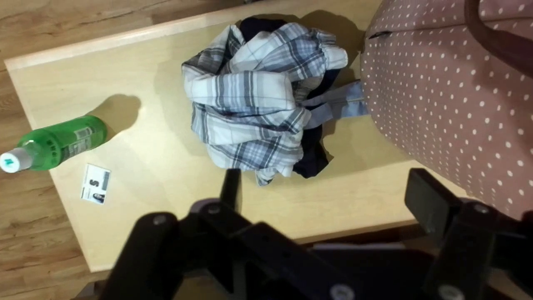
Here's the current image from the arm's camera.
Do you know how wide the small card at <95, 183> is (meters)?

Just about 0.052 m.

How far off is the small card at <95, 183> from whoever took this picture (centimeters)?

About 66.5 cm from the camera.

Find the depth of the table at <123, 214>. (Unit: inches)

About 26.9 in from the camera.

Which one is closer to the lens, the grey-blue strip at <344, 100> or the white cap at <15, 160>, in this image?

The nearer one is the white cap.

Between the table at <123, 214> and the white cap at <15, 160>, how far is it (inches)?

My estimate is 11.2 in.

